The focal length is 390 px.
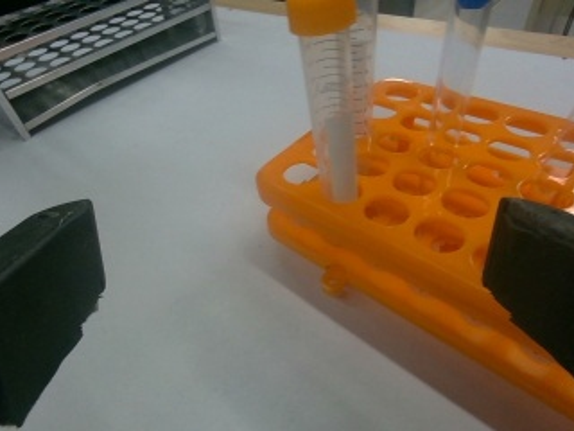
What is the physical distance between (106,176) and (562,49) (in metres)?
0.442

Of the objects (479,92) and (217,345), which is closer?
(217,345)

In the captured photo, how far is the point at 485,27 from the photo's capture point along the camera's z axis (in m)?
0.150

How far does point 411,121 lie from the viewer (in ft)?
0.707

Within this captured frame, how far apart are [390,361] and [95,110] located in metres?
0.335

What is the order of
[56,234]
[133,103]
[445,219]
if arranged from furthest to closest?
[133,103] → [445,219] → [56,234]

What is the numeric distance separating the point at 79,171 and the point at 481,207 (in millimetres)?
271

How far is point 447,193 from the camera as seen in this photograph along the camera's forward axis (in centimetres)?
16.7

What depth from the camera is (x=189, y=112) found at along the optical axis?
1.110 ft

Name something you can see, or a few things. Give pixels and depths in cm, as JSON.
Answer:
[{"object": "orange-capped tube", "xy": [332, 99], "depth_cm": 13.5}, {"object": "orange rack", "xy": [426, 236], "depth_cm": 15.5}]

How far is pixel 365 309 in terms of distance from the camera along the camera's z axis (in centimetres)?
18.6

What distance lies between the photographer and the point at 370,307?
0.610ft

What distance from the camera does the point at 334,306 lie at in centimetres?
18.8

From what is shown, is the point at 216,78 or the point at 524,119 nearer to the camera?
the point at 524,119

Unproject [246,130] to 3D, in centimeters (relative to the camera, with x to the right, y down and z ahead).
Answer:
(-3.2, -6.8, 30.9)

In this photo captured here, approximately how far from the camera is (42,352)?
65 mm

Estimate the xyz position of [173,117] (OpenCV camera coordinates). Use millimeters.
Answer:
(-99, -85, 334)

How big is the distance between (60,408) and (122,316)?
47 millimetres
